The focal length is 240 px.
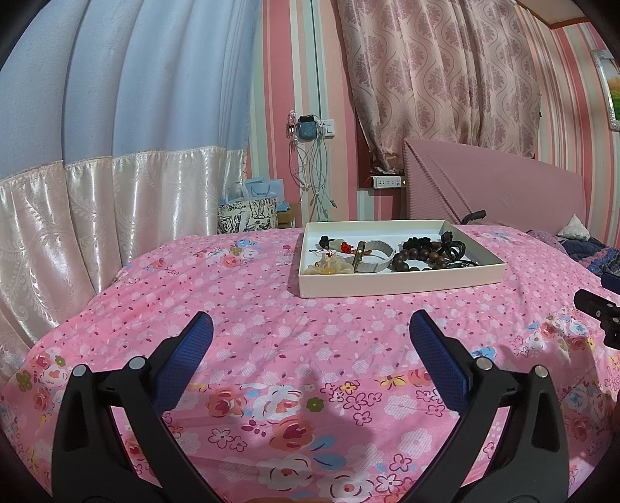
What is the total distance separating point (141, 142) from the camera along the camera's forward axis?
0.398m

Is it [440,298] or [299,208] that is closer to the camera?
[440,298]

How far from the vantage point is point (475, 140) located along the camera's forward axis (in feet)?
3.377

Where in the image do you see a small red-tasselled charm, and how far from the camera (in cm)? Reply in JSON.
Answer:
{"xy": [344, 246], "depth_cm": 42.5}

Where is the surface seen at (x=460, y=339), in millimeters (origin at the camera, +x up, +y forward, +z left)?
(-98, 204, -161)

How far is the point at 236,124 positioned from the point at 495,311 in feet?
3.886

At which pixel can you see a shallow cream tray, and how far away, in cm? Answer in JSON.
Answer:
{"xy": [399, 285], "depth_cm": 29.7}

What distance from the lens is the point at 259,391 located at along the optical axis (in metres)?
0.169

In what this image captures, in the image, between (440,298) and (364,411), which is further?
(440,298)

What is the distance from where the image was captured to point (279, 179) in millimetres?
1134

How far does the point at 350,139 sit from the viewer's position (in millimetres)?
1072

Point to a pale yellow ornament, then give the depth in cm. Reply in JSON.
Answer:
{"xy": [329, 267], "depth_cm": 33.4}

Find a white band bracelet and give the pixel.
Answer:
[373, 258]

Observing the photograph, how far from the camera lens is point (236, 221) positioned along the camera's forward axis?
2.591 feet

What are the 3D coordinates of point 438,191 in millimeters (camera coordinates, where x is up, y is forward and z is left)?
(271, 1025, -627)

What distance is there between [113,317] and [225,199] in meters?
0.732

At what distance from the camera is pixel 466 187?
1.019 m

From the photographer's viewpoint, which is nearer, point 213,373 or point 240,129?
point 213,373

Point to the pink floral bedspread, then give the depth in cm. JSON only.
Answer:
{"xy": [252, 309], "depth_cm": 28.5}

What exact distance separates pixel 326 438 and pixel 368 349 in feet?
0.338

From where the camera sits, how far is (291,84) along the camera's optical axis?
3.212 feet

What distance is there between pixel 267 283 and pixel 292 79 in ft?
3.537
